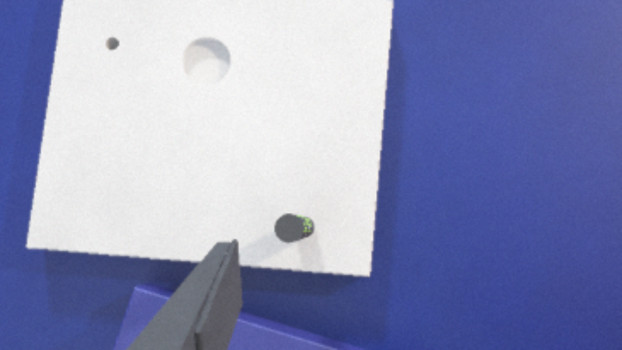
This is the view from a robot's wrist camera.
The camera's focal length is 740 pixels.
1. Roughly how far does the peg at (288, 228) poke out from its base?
6.3 cm
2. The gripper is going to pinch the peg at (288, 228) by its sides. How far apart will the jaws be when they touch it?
0.6 cm
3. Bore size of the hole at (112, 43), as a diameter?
0.4 cm
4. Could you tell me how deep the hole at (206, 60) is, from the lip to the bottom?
0.4 cm
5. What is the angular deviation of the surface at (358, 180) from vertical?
90 degrees
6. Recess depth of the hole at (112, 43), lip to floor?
0.6 cm
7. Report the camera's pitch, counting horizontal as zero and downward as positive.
86 degrees
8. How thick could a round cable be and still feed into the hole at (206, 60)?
1.5 cm
